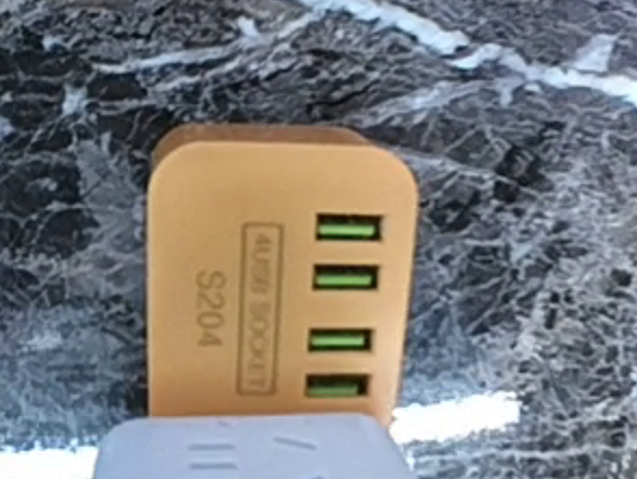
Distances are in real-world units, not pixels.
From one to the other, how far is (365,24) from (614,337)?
105 mm

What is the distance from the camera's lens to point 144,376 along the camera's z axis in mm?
166

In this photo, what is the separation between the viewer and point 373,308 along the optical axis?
5.49 inches

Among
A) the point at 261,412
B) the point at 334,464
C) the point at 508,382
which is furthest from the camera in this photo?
the point at 508,382

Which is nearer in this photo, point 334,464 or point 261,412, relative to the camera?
point 334,464

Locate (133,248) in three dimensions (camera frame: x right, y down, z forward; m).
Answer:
(-0.040, 0.002, 0.159)

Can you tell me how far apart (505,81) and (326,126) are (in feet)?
0.144

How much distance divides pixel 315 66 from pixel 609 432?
0.130 meters

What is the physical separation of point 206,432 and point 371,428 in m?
0.030

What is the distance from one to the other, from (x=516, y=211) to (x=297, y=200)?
67 mm

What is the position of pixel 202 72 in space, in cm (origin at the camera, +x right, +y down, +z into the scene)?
(-2.4, -3.5, 15.3)

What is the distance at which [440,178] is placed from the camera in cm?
16.9

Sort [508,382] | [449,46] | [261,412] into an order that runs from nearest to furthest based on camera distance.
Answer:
[261,412] → [449,46] → [508,382]

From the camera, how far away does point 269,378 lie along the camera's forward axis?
139 mm

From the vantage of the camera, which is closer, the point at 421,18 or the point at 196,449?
the point at 196,449

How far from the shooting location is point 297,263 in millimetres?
134

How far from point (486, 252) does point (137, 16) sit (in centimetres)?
9.6

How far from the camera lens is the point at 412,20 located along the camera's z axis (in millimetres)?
159

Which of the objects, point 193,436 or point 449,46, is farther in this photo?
point 449,46

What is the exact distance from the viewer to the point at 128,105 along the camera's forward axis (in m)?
0.151

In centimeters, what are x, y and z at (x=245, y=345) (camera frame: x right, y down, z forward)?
(-1.3, 2.0, 13.6)

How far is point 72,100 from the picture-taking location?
0.149 metres

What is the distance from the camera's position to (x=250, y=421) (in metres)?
0.132
